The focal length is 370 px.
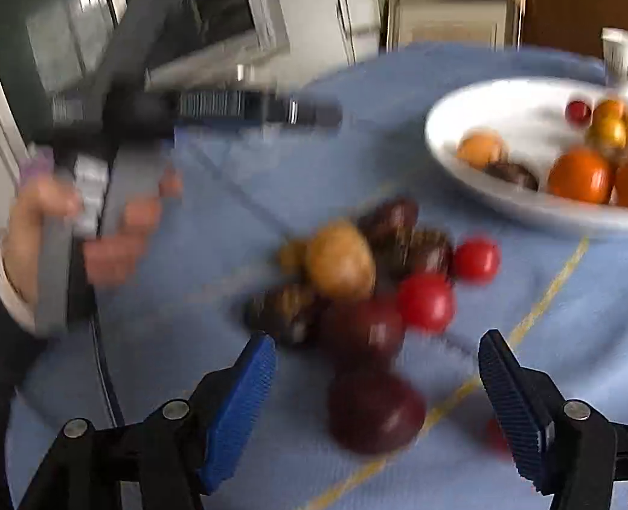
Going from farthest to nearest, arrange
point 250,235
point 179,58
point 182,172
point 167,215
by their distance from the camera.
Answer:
point 179,58, point 182,172, point 167,215, point 250,235

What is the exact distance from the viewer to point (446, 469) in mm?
128

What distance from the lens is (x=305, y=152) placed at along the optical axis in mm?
396

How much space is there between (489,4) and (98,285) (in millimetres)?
1496

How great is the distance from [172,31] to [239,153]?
1131 millimetres

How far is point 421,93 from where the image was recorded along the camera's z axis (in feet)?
1.492

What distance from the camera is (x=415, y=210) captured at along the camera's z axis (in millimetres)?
231

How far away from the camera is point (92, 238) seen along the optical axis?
0.594 feet

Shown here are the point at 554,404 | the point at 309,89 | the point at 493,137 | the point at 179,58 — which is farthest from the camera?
the point at 179,58

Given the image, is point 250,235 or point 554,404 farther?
point 250,235

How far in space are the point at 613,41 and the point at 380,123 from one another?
13.67 inches

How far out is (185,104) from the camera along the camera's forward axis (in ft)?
0.488

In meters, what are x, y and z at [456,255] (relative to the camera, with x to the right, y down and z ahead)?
(0.078, 0.001, 0.195)

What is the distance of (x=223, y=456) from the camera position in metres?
0.075

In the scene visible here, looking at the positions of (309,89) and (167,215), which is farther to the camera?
(309,89)

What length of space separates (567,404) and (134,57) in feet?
0.697

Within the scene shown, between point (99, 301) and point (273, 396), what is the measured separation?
188 millimetres

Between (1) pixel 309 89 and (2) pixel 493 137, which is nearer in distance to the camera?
(2) pixel 493 137

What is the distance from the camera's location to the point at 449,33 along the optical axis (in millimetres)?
1241

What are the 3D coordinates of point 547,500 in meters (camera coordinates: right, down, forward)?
(0.087, 0.101, 0.102)

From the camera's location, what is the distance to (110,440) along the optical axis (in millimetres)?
73

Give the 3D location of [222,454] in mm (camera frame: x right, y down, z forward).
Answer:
(-22, 45, 75)

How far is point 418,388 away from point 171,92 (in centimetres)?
17.6
